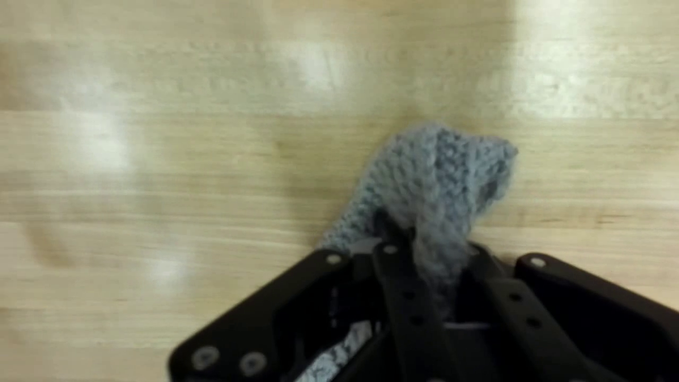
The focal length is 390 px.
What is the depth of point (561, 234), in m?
0.170
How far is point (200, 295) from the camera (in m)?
0.195
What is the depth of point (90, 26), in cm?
14.1
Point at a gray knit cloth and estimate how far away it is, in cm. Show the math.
Pixel: (427, 182)
Edges: (368, 168), (471, 227)
Apparent size = sqrt((471 - 368)^2 + (227 - 168)^2) = 119 px
Actual size ≈ 4.3 cm
Distance from the camera = focal length * actual size / apparent size = 390 * 4.3 / 119 = 14.1 cm
